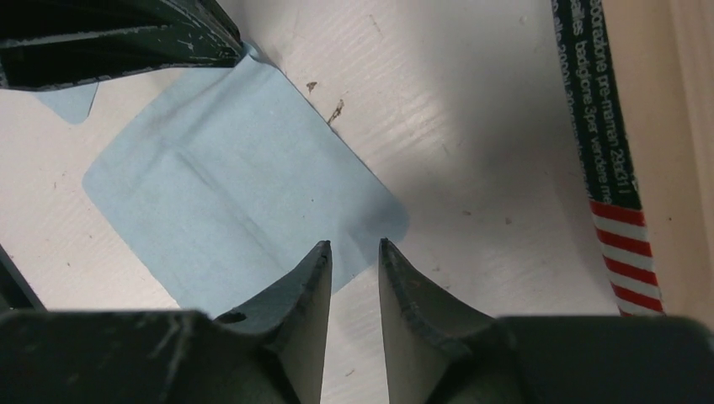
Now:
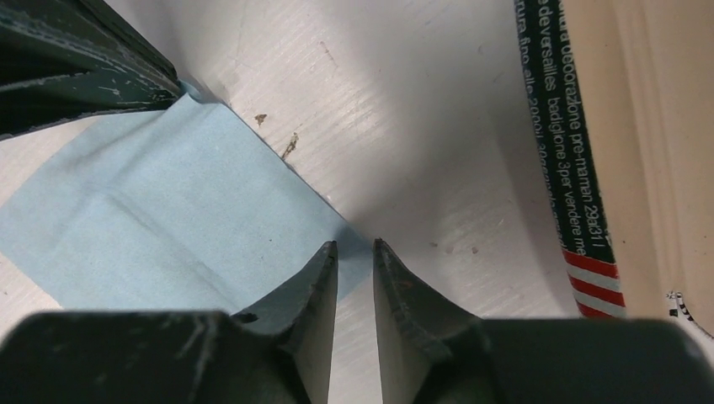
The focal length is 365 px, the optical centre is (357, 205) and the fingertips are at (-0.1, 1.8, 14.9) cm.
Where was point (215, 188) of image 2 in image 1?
[267, 149]
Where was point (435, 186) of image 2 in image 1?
[471, 155]
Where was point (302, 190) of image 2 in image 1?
[344, 154]
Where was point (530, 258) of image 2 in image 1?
[564, 234]
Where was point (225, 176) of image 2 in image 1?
[276, 138]
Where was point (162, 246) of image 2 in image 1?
[218, 201]
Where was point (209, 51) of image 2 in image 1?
[270, 24]
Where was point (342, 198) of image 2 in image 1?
[380, 163]
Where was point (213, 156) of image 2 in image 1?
[268, 120]
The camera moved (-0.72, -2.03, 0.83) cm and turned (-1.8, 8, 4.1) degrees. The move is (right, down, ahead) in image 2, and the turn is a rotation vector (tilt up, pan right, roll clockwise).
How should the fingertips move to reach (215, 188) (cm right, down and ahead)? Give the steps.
In image 1: (267, 149)
Lens distortion: small
With the camera's turn undone = (267, 149) rotated by (1.8, -8, -4.1) degrees = (206, 143)
Parallax in y = 143 - 188 = -45 px
Pixels from centre = 143 - 205 = -62 px
Depth = (focal length * move down - pixels from centre * move ahead) / parallax = (365 * (-2.03) - (-62) * 0.83) / (-45) = (-740.95 - (-51.46)) / (-45) = -689.49 / (-45) = 15.3 cm
Right of the camera = (x - centre x) * depth / focal length = (215 - 357) * 15.3 / 365 = -6.0 cm
Down from the camera = (y - centre y) * depth / focal length = (188 - 205) * 15.3 / 365 = -0.7 cm
From the fingertips = (right, down, depth) - fingertips = (-6.0, -0.7, 15.3) - (-0.1, 1.8, 14.9) = (-5.9, -2.5, 0.4) cm
Would closing now pinch that exact spot? no
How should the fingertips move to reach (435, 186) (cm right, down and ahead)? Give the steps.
In image 1: (471, 155)
Lens distortion: small
With the camera's turn undone = (471, 155) rotated by (1.8, -8, -4.1) degrees = (413, 139)
Parallax in y = 139 - 186 = -47 px
Pixels from centre = 139 - 205 = -66 px
Depth = (focal length * move down - pixels from centre * move ahead) / parallax = (365 * (-2.03) - (-66) * 0.83) / (-47) = (-740.95 - (-54.78)) / (-47) = -686.17 / (-47) = 14.6 cm
Right of the camera = (x - centre x) * depth / focal length = (435 - 357) * 14.6 / 365 = 3.1 cm
Down from the camera = (y - centre y) * depth / focal length = (186 - 205) * 14.6 / 365 = -0.8 cm
From the fingertips = (right, down, depth) - fingertips = (3.1, -0.8, 14.6) - (-0.1, 1.8, 14.9) = (3.2, -2.6, -0.3) cm
Would closing now pinch that exact spot? no
